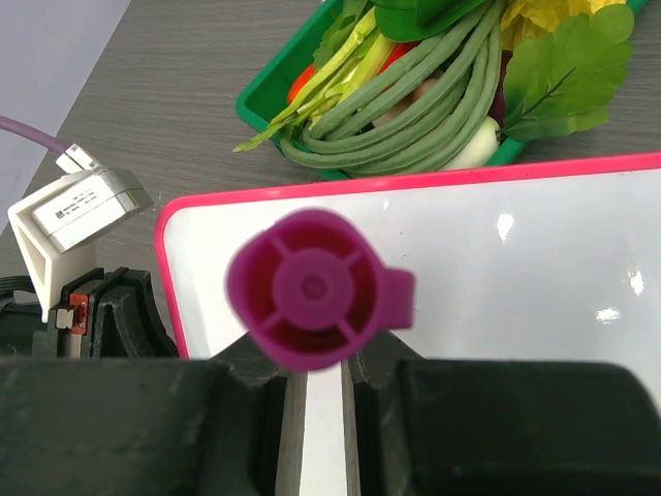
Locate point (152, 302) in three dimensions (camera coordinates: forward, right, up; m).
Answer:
(0.238, -0.106, -0.032)

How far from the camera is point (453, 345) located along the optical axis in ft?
0.604

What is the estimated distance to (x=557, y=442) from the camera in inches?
1.19

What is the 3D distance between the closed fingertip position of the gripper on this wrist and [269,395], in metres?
0.096

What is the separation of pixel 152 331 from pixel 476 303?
0.573ft

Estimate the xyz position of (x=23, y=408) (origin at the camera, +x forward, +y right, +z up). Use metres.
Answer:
(0.032, -0.024, -0.013)

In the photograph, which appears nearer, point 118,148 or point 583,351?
point 583,351

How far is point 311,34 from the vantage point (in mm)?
387

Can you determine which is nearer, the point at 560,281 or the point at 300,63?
the point at 560,281

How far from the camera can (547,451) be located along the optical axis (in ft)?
0.098

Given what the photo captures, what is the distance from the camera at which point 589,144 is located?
12.74 inches

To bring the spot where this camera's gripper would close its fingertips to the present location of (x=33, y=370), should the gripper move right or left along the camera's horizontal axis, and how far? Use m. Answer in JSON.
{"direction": "left", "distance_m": 0.022}

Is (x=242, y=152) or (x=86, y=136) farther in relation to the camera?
(x=86, y=136)

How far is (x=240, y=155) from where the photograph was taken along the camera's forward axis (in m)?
0.442

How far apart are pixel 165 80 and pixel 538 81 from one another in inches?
18.16

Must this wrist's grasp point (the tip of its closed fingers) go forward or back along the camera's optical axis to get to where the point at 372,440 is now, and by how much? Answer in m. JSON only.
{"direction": "back", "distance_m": 0.095}

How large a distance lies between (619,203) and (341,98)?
0.232 m

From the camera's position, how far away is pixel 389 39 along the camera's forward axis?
0.301 metres

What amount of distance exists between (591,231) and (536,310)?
0.037 meters

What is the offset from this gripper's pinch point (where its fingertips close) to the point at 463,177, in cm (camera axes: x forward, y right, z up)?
(1.9, 5.7, 4.7)

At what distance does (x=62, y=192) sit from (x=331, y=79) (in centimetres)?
24.0

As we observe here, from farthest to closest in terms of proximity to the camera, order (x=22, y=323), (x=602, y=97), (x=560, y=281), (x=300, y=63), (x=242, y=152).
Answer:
(x=242, y=152) → (x=300, y=63) → (x=602, y=97) → (x=22, y=323) → (x=560, y=281)

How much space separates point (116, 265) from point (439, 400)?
0.486m

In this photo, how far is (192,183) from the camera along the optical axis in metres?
0.452

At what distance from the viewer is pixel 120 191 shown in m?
0.186

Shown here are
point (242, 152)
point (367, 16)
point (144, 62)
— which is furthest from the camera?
point (144, 62)

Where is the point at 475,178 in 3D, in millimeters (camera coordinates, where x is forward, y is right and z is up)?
(166, 59, 28)
